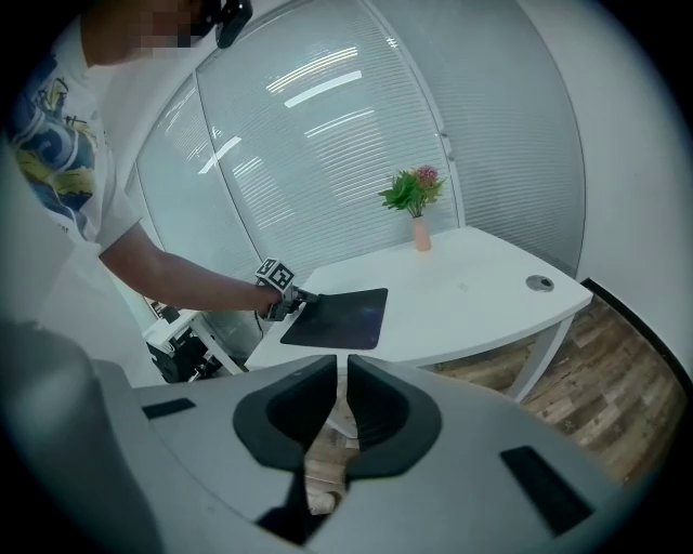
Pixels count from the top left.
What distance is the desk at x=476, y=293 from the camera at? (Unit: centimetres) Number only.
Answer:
31
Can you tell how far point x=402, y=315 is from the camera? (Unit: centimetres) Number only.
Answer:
35
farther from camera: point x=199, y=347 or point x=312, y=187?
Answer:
point x=199, y=347
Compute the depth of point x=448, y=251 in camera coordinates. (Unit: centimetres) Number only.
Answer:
52
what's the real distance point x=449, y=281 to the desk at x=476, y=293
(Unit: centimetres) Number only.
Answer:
8
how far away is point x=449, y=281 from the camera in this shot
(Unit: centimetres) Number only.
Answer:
38
